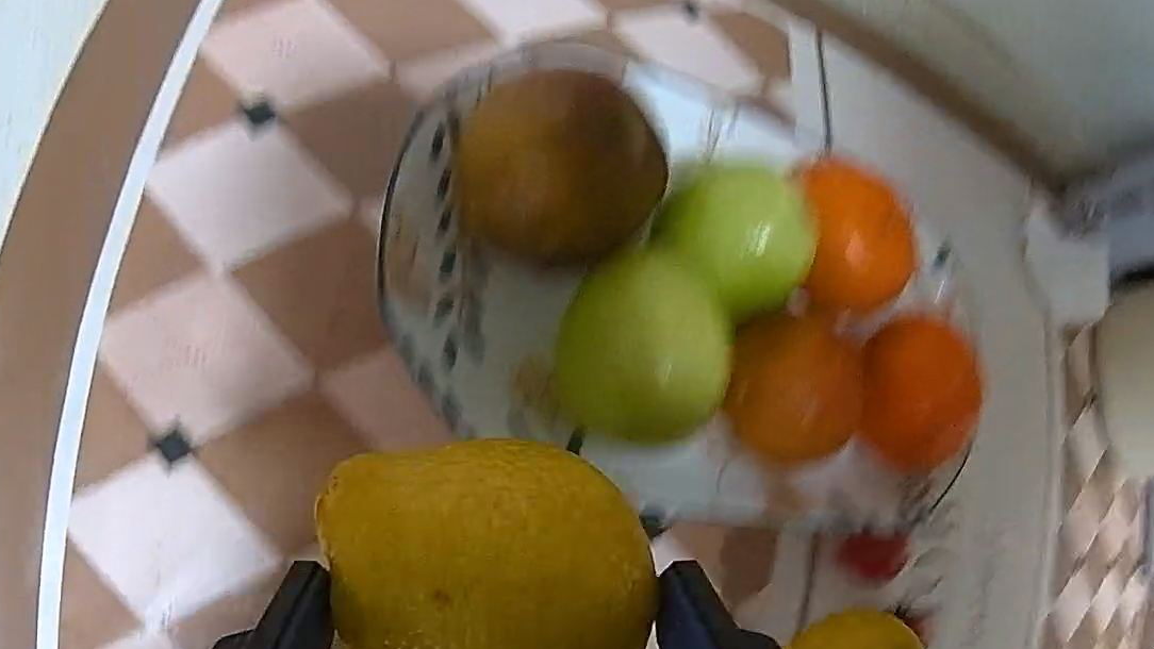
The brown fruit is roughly 2.5 in across.
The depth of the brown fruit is 6.6 in.
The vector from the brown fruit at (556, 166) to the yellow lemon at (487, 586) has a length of 4.6 in.
